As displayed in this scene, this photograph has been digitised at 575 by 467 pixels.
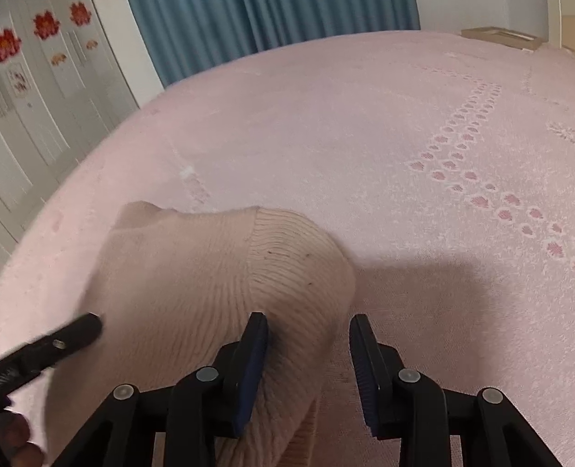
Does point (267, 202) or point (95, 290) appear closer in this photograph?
point (95, 290)

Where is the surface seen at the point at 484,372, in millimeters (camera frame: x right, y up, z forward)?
(107, -76, 114)

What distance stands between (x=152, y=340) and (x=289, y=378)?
0.289 ft

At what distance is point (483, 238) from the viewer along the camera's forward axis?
172mm

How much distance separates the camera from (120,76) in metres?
1.818

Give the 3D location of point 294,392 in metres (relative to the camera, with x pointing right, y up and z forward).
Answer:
(0.002, -0.066, 0.105)

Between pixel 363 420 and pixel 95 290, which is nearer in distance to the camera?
pixel 363 420

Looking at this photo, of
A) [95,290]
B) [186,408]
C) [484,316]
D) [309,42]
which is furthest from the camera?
[309,42]

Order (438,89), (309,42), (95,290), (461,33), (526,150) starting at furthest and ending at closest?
1. (309,42)
2. (461,33)
3. (438,89)
4. (526,150)
5. (95,290)

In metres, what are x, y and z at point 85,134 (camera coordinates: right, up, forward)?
(-1.425, 0.703, 1.522)

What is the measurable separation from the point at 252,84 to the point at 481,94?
525mm

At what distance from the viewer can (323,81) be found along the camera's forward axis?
0.516 meters

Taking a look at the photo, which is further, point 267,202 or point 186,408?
point 267,202

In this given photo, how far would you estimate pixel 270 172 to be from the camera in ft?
1.010

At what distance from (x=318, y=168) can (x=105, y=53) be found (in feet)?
8.069

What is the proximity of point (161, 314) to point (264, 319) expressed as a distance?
76mm

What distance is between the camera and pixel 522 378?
0.099 meters

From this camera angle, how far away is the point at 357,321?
0.109 meters

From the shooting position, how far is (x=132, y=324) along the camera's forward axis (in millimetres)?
157

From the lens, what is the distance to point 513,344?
11.6 centimetres

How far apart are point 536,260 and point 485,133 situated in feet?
0.638

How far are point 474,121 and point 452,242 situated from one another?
0.735ft

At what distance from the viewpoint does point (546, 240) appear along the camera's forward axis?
0.150 m
